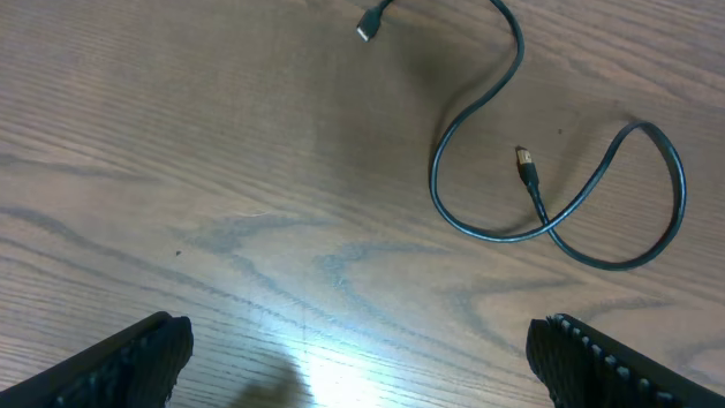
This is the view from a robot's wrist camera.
The camera is separated from point (468, 65) by 33.4 cm.
The depth of point (39, 262) is 30.5 cm.
Taking depth into account, point (608, 278) and point (39, 262) are 47.8 cm apart.
The distance between the camera and point (563, 292) comes out to 31.7 cm.
Point (543, 98) lies at roughly 33.3 cm from the camera.
Looking through the camera, point (608, 278) is about 31.9 cm away.
